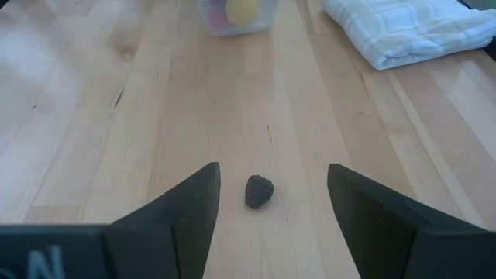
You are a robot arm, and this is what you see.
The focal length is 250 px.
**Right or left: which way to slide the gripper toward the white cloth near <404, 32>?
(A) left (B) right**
(B)

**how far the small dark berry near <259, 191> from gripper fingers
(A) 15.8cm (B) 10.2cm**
(B)

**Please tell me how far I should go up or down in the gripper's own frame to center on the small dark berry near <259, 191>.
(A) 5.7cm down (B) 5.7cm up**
(A)

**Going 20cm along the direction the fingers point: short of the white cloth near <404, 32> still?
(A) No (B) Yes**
(B)

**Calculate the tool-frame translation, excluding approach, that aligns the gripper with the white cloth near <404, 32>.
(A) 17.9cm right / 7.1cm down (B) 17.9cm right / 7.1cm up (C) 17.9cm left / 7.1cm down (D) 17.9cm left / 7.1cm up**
(B)

